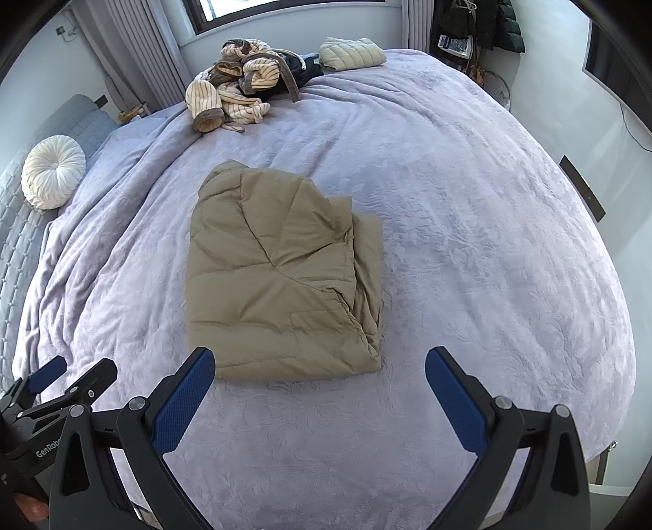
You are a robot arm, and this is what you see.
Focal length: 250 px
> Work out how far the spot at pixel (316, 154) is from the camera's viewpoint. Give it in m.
0.534
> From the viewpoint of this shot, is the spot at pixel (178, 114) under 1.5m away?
yes
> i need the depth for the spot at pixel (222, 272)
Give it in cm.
30.1
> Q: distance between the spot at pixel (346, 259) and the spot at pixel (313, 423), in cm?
22.4
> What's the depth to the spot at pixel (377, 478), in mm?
250
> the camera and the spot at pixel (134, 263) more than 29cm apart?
yes
